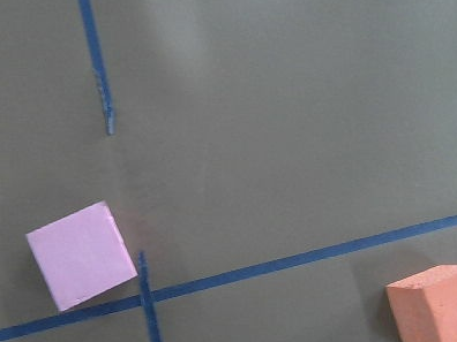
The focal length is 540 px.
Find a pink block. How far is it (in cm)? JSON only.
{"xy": [80, 252], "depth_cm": 38.2}
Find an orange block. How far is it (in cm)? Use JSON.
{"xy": [444, 312], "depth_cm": 43.3}
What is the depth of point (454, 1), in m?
0.521
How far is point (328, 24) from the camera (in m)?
0.493
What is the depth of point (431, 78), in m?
0.508
